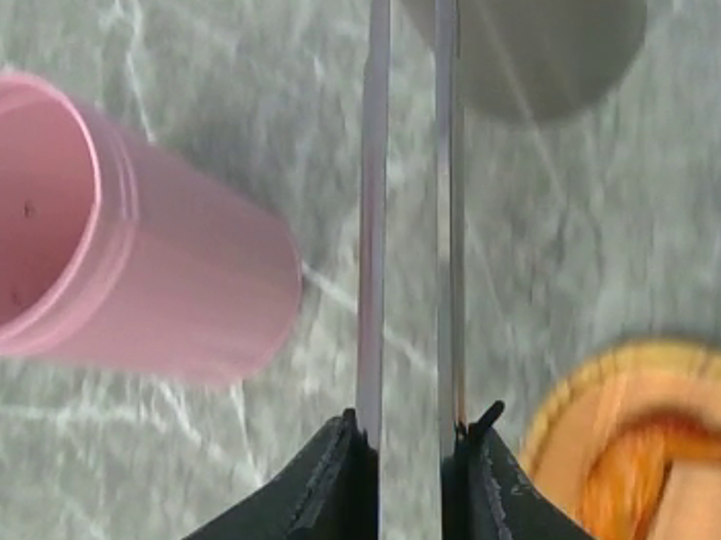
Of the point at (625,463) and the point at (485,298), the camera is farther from the point at (485,298).
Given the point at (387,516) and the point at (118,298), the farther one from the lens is the point at (387,516).
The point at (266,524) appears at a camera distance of 9.4 centimetres.
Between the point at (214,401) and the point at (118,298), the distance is 13.8 centimetres.
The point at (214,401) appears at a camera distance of 43.5 centimetres.
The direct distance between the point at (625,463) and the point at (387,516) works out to 12.4 centimetres.
